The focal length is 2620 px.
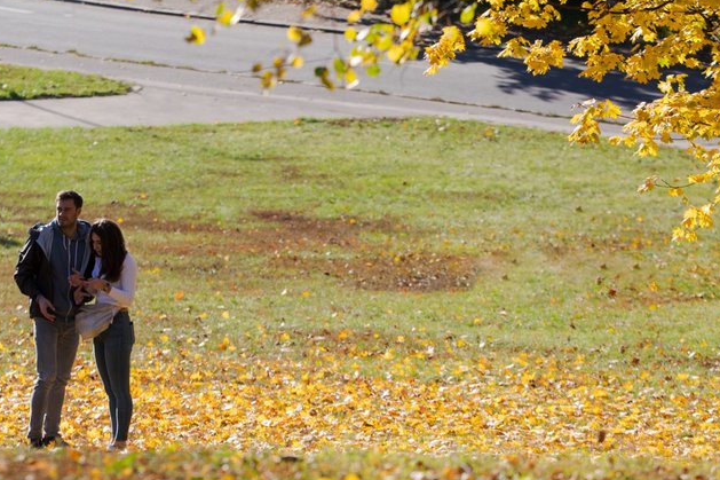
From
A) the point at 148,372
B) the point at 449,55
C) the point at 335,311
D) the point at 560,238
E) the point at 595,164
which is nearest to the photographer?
the point at 449,55

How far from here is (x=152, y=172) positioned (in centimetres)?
4252

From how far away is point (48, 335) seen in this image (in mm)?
18689

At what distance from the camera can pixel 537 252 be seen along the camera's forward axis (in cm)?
3648

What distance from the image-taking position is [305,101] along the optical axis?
52084 millimetres

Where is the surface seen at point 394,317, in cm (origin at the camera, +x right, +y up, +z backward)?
(40, -90, -3048)

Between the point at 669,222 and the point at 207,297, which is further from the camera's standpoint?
the point at 669,222

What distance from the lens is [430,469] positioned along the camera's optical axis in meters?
14.3

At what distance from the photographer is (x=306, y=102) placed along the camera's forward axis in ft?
170

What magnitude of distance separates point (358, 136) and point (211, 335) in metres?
19.3

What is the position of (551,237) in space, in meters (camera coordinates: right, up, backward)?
(2.75, 0.03, -37.73)

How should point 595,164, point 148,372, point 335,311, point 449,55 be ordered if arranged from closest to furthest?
point 449,55, point 148,372, point 335,311, point 595,164

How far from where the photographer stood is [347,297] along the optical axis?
3222 centimetres

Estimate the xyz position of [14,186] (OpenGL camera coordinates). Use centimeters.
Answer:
(-537, 84, -4065)

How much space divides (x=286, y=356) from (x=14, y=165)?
16.6 metres

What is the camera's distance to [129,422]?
61.8ft

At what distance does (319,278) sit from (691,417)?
1060cm

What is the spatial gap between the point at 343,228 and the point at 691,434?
15961 mm

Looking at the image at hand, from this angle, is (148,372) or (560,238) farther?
(560,238)

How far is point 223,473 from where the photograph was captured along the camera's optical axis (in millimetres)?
13491

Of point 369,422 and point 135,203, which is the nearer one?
point 369,422

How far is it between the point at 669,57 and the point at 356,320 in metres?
10.6

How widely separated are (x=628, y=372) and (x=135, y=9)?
40.3m
